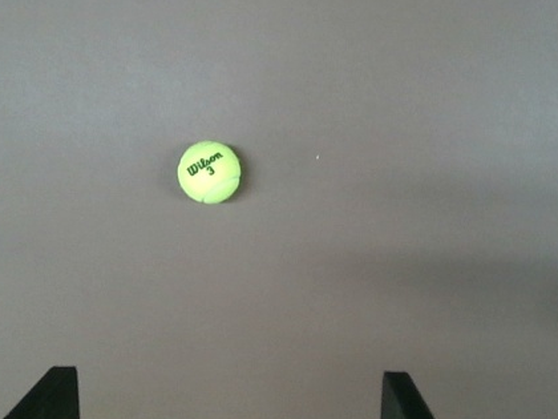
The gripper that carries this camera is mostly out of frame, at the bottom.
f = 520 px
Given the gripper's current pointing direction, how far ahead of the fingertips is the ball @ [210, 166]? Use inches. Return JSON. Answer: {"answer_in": 15.4}
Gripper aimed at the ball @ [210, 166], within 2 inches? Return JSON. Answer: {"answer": false}
